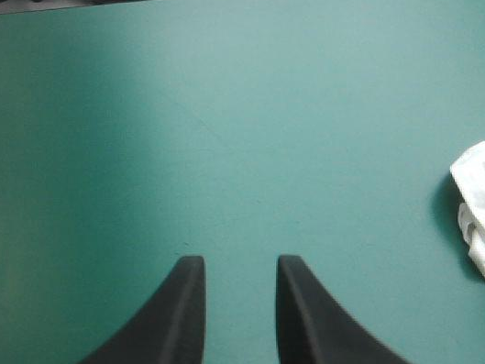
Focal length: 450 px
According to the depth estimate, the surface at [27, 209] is 45.8 cm from the camera.
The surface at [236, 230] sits 45.4 cm from the camera.
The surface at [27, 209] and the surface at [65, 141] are 9.3 cm apart.
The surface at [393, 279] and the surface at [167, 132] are 29.0 cm apart.
